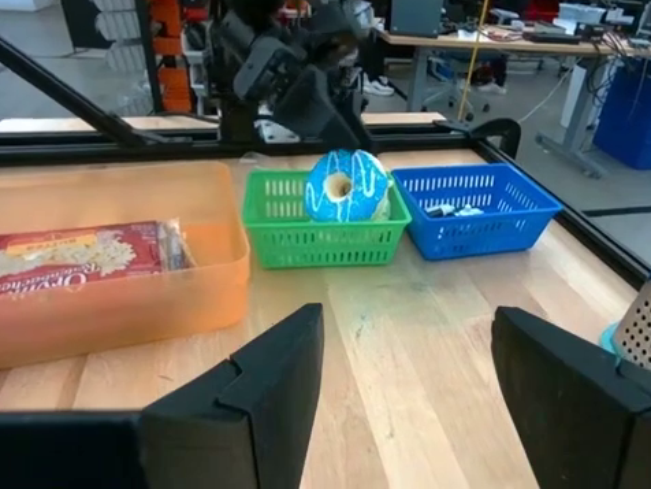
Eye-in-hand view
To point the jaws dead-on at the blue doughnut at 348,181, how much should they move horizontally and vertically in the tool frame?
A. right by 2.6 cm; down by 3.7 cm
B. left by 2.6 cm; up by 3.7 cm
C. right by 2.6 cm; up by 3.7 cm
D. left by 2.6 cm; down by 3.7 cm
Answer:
D.
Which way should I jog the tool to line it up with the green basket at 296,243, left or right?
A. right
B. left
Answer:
B.
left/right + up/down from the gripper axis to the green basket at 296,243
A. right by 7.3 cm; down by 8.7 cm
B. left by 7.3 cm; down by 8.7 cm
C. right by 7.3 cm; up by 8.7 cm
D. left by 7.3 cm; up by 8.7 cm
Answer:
B.
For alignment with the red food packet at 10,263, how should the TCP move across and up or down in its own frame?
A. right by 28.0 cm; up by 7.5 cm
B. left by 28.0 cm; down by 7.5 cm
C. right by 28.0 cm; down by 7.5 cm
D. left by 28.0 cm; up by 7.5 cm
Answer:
B.
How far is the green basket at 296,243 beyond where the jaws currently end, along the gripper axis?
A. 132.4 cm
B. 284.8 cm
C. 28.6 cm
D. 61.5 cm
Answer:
C.
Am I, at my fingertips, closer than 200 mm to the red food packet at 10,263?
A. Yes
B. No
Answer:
B.
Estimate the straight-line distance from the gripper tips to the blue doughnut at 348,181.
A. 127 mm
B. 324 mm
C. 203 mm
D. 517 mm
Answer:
B.
